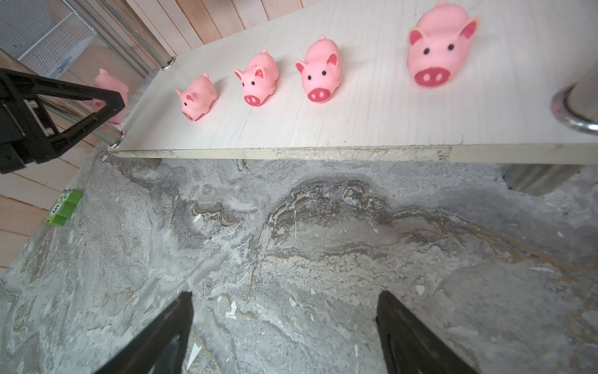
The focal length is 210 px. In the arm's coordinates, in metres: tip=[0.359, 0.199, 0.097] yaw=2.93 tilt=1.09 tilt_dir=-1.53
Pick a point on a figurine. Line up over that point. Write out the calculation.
Figurine: pixel (258, 78)
Spot straight below the gripper: (334, 314)
Gap right in the image ≈ -0.027 m
Gap up in the image ≈ 0.170 m
Image right, in the arm's axes = (cos(yaw), sin(yaw)) = (cos(2.93), sin(2.93)) = (-0.978, 0.210)
Image up, in the arm's axes = (-sin(yaw), cos(yaw)) = (-0.210, -0.978)
Move = gap right × image right + gap up × image up = -0.027 × (-0.978, 0.210) + 0.170 × (-0.210, -0.978) = (-0.009, -0.172) m
New position = tip + move = (0.359, 0.199) + (-0.009, -0.172) = (0.350, 0.027) m
Distance to move = √((-0.009)² + (-0.172)²) = 0.172 m
Lined up already (within 0.02 m)? 0.172 ≥ 0.02, so no
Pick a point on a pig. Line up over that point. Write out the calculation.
Pig: pixel (439, 39)
Spot straight below the gripper: (334, 314)
Gap right in the image ≈ 0.098 m
Gap up in the image ≈ 0.123 m
Image right, in the arm's axes = (cos(yaw), sin(yaw)) = (cos(2.93), sin(2.93)) = (-0.978, 0.210)
Image up, in the arm's axes = (-sin(yaw), cos(yaw)) = (-0.210, -0.978)
Move = gap right × image right + gap up × image up = 0.098 × (-0.978, 0.210) + 0.123 × (-0.210, -0.978) = (-0.122, -0.100) m
New position = tip + move = (0.359, 0.199) + (-0.122, -0.100) = (0.237, 0.099) m
Distance to move = √((-0.122)² + (-0.100)²) = 0.158 m
Lined up already (within 0.02 m)? 0.158 ≥ 0.02, so no
